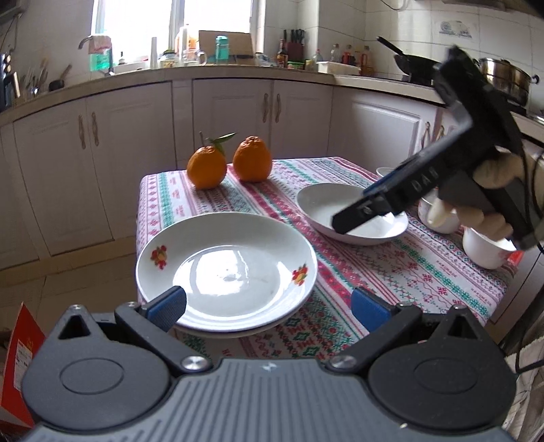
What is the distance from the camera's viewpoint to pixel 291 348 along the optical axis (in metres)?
0.20

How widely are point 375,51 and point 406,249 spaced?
1.68 m

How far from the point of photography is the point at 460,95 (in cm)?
12.3

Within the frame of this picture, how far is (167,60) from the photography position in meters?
1.08

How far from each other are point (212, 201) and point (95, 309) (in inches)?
33.29

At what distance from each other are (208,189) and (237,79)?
0.77m

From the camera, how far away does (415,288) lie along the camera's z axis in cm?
26.8

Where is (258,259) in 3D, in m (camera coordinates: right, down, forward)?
(-0.012, 0.035, 0.288)

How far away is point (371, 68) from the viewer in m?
1.39

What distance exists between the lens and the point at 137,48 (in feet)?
3.52

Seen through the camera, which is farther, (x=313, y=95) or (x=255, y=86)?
(x=313, y=95)

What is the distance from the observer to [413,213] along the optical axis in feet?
1.45

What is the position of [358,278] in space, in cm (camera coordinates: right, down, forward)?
(10.6, 5.9, 28.3)

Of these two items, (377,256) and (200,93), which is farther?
(200,93)

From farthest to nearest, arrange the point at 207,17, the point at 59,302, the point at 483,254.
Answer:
the point at 207,17 > the point at 59,302 > the point at 483,254

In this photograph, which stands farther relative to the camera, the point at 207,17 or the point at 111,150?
the point at 207,17

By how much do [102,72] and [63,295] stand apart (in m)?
1.16

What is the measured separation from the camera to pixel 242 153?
1.566 ft

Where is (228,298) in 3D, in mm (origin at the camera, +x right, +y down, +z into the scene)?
(-40, 68, 239)

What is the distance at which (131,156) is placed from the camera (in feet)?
3.05

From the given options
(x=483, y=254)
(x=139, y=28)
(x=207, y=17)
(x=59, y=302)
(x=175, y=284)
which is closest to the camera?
(x=175, y=284)

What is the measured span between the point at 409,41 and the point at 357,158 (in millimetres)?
925

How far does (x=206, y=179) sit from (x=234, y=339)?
1.061 feet
